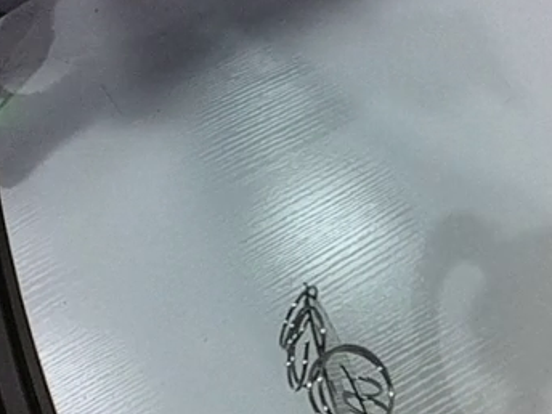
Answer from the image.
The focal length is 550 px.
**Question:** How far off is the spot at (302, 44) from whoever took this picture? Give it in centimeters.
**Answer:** 42.9

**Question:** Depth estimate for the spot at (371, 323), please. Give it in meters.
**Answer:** 0.316

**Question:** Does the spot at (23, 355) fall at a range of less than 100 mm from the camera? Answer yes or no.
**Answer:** no

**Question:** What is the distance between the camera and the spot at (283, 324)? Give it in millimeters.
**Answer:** 327

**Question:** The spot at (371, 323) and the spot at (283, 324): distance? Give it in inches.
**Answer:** 2.1

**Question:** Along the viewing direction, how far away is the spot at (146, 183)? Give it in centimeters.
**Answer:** 39.7

